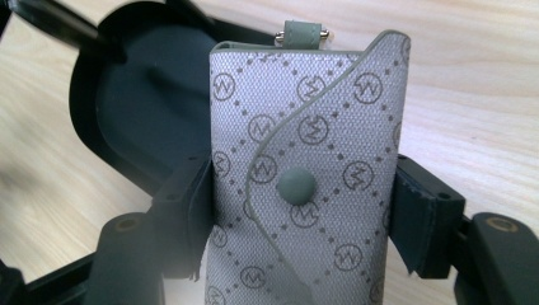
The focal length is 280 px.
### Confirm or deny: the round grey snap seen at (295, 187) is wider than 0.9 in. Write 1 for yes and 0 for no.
0

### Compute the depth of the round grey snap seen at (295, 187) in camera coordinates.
Roughly 7.7 cm.

